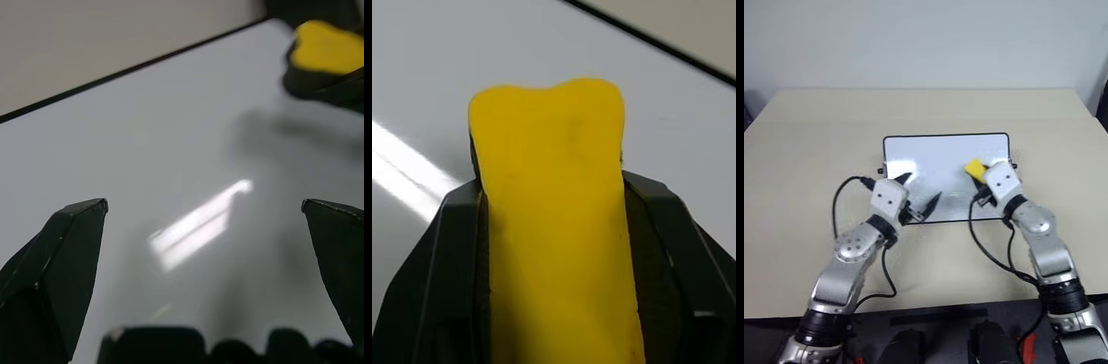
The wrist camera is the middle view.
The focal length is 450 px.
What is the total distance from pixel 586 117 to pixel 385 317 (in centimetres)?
6.0

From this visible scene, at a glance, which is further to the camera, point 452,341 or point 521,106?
point 521,106

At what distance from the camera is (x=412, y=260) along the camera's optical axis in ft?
0.240

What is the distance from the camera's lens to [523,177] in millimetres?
95

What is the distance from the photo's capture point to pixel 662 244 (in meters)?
0.075

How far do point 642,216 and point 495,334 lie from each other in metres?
0.035

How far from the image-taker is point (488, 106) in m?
0.103

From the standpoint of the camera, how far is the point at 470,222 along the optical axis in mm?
80

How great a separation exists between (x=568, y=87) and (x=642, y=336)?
0.056m

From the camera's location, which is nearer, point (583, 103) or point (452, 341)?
point (452, 341)

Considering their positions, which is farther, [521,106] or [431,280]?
[521,106]

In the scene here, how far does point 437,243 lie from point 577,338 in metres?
0.032

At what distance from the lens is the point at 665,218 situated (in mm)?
80

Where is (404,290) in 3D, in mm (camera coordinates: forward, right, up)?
(67, -22, -16)

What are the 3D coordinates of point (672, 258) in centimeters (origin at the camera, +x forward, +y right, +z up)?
(7.2, 1.8, -1.2)

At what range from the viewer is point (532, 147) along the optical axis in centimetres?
9.8

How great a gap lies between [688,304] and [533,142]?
4.8cm

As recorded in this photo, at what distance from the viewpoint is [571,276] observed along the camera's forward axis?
88 mm

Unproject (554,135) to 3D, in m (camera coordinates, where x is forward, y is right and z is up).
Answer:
(0.100, 0.000, 0.010)

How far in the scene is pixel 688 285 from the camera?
0.224 ft
